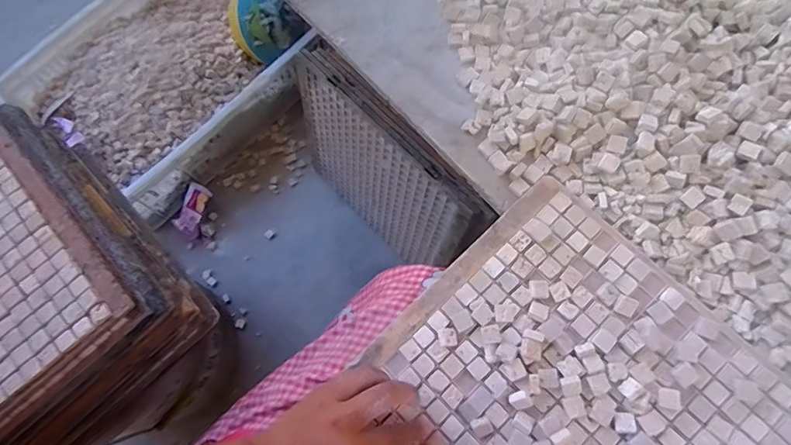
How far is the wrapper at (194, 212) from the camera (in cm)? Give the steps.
Opposite edges: (206, 187), (184, 234)
True span ≈ 10.7 cm
Span in the image = √((206 - 184)² + (234 - 187)²) = 52 px
Focal length ≈ 460 px
Distance = focal length · true span / span in the image = 460 · 10.7 / 52 = 94.7 cm
